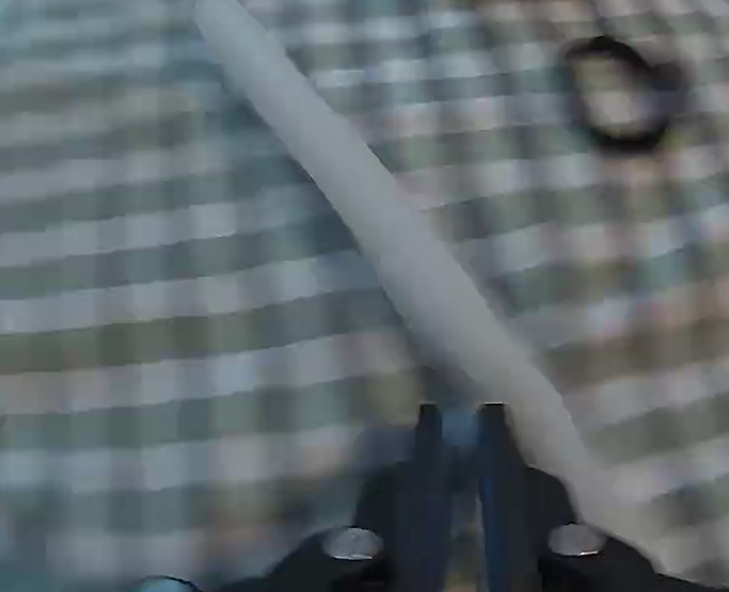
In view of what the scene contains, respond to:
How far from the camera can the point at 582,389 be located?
4.65 inches

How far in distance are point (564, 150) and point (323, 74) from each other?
6.3 centimetres

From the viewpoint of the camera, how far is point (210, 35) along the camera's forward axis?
0.472 feet

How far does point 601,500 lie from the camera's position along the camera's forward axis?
107 mm

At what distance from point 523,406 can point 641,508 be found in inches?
1.36

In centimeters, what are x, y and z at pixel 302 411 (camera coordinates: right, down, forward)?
(-1.3, 2.3, 12.1)

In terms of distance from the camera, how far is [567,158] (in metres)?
0.14

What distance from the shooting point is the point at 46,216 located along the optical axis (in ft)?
0.46

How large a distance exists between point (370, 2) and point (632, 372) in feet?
0.39

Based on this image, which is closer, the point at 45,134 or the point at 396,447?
the point at 396,447

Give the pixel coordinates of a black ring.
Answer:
[621, 95]

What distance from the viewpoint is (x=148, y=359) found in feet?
0.41

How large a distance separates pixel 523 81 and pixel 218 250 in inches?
3.40

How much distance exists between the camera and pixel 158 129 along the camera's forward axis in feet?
0.48

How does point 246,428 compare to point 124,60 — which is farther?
point 124,60

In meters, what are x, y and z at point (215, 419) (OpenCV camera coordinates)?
(-0.031, 0.025, 0.121)

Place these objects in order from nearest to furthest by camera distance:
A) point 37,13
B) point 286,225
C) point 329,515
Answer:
point 329,515
point 286,225
point 37,13

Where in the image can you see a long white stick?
(358, 204)

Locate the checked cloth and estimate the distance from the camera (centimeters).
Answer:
(79,284), 13.3 centimeters

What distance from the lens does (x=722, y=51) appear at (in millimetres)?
149
